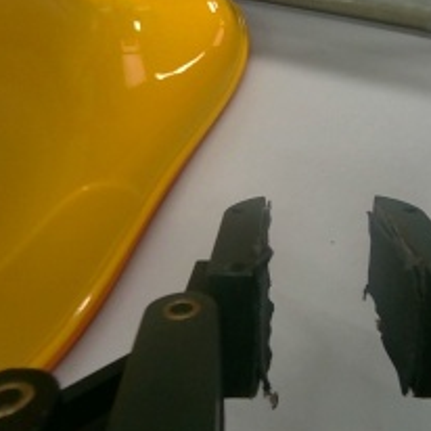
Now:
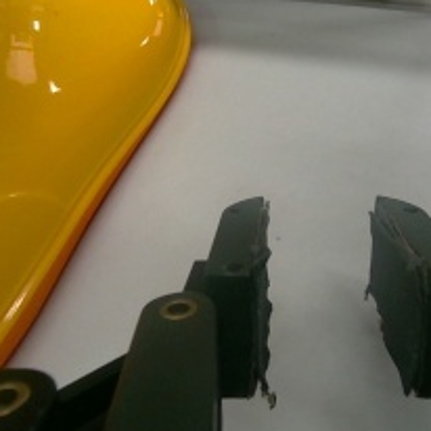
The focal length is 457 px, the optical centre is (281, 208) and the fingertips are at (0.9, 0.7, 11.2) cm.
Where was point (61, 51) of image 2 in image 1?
[135, 52]
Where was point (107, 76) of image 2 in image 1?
[170, 77]
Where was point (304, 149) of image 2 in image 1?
[352, 162]
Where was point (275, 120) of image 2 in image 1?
[325, 133]
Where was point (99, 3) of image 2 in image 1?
[169, 9]
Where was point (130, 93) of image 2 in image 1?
[192, 95]
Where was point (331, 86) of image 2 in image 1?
[377, 106]
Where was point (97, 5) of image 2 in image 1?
[168, 11]
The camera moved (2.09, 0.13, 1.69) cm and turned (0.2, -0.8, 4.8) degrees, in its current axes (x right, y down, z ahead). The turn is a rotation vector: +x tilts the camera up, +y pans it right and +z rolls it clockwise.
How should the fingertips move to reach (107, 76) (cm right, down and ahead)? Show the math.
In image 1: (170, 77)
Lens distortion: small
With the camera's turn undone = (170, 77) rotated by (-0.2, 0.8, -4.8) degrees = (166, 89)
Parallax in x = 166 − 107 = 59 px
Pixels from centre = 166 − 281 = -115 px
Depth = (focal length × move right − pixels from centre × move ahead) ÷ parallax = (457 × 2.09 − (-115) × 1.69) ÷ 59 = (955.13 − (-194.35)) ÷ 59 = 1149.48 ÷ 59 = 19.5 cm
Right of the camera = (x − centre x) × depth ÷ focal length = (107 − 281) × 19.5 ÷ 457 = -7.4 cm
Down from the camera = (y − centre y) × depth ÷ focal length = (76 − 208) × 19.5 ÷ 457 = -5.6 cm
Offset = (right, down, depth) − fingertips = (-7.4, -5.6, 19.5) − (0.9, 0.7, 11.2) = (-8.3, -6.3, 8.3) cm
Between the fingers? no
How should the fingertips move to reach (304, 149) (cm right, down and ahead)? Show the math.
In image 1: (352, 162)
Lens distortion: small
With the camera's turn undone = (352, 162) rotated by (-0.2, 0.8, -4.8) degrees = (354, 157)
Parallax in x = 354 − 304 = 50 px
Pixels from centre = 354 − 281 = 73 px
Depth = (focal length × move right − pixels from centre × move ahead) ÷ parallax = (457 × 2.09 − 73 × 1.69) ÷ 50 = (955.13 − 123.37) ÷ 50 = 831.76 ÷ 50 = 16.6 cm
Right of the camera = (x − centre x) × depth ÷ focal length = (304 − 281) × 16.6 ÷ 457 = 0.8 cm
Down from the camera = (y − centre y) × depth ÷ focal length = (149 − 208) × 16.6 ÷ 457 = -2.1 cm
Offset = (right, down, depth) − fingertips = (0.8, -2.1, 16.6) − (0.9, 0.7, 11.2) = (-0.1, -2.8, 5.4) cm
Between the fingers? no
